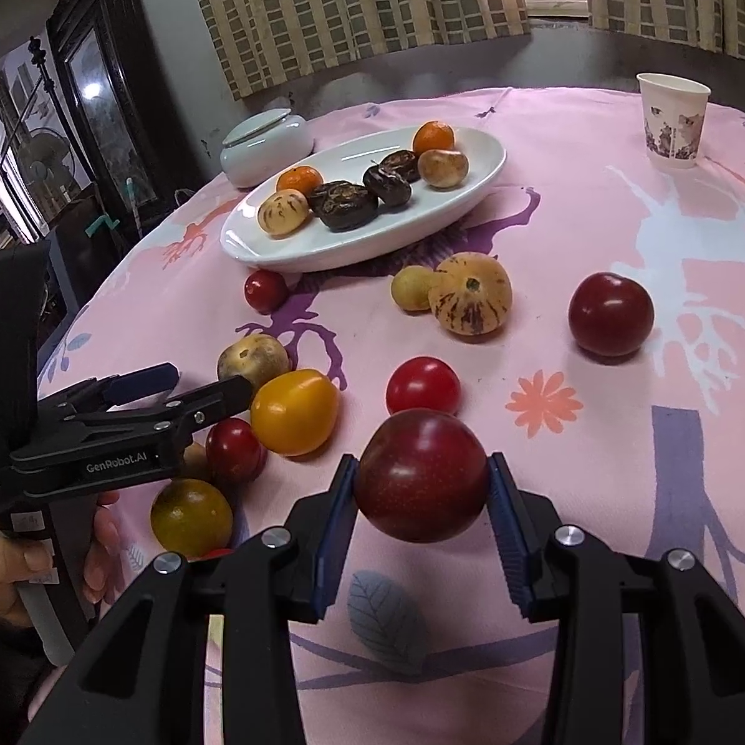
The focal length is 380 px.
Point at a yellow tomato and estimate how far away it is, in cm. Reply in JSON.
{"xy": [292, 414], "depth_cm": 15.5}
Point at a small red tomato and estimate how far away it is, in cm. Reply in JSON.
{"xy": [424, 380], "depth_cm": 15.5}
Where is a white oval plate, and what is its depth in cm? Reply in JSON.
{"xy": [344, 158], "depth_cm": 37.2}
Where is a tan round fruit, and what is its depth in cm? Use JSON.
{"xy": [258, 358], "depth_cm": 18.7}
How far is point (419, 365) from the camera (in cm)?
16.0
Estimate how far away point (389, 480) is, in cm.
9.9
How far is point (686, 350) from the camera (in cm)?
15.6
